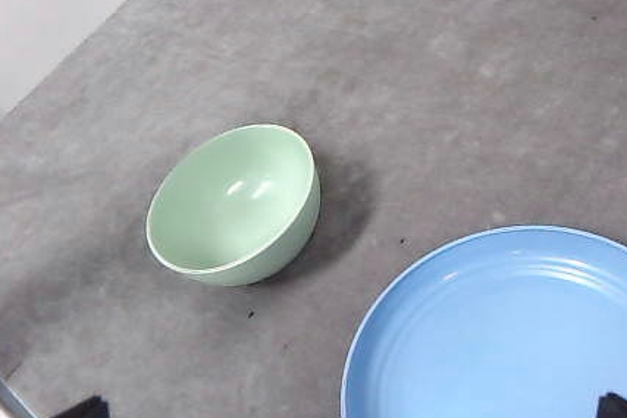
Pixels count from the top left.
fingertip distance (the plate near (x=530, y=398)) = 27.1 cm
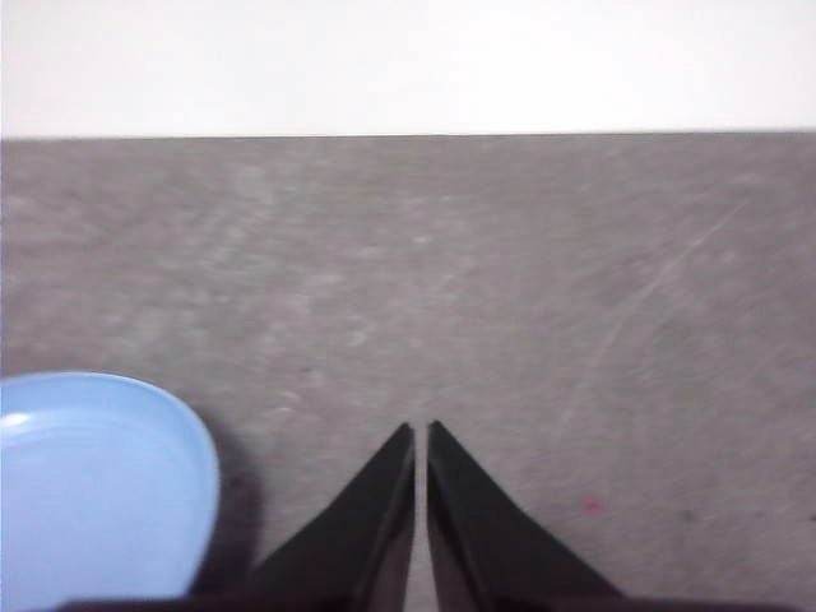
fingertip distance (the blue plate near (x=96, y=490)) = 21.0 cm
